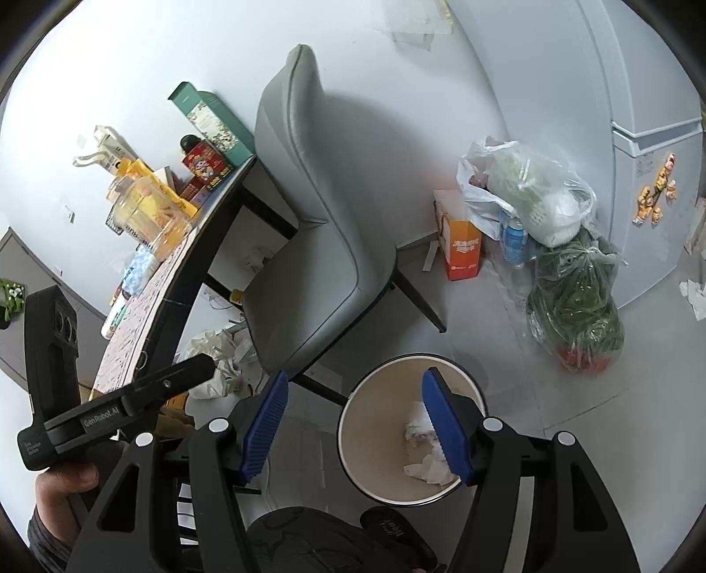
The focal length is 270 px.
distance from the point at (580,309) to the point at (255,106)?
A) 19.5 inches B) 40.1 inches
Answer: B
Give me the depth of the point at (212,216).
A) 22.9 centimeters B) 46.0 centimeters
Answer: B
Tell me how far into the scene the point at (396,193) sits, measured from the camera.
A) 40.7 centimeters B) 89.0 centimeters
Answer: B
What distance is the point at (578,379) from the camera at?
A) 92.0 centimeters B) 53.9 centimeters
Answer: B
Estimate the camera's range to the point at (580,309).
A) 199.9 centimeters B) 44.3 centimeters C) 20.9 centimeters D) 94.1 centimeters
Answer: B
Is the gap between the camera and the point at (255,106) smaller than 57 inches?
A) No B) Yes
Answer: B
